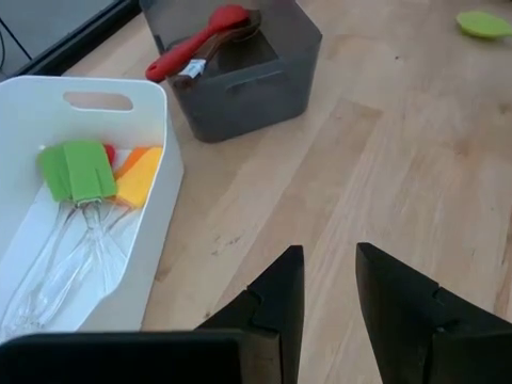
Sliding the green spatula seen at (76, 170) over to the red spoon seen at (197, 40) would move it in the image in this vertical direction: up.
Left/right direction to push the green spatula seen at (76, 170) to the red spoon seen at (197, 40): right.
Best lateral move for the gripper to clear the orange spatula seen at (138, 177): right.
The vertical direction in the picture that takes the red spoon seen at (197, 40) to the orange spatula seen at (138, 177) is down.
